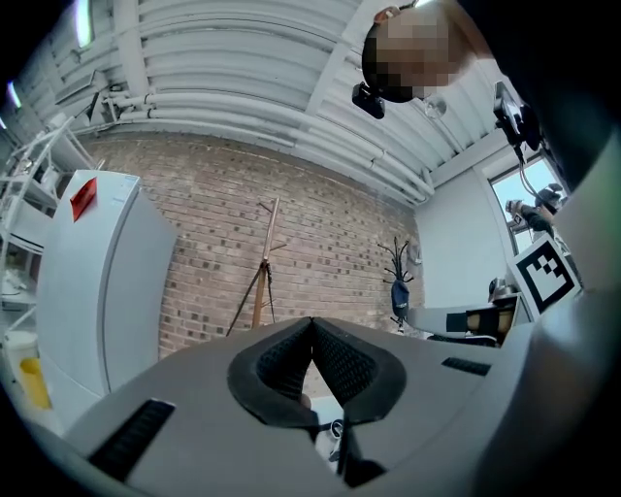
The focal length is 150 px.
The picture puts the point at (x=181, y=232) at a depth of 83 cm.
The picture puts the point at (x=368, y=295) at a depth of 126 cm.
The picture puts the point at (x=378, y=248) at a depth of 145 cm.
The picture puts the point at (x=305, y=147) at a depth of 125 cm.
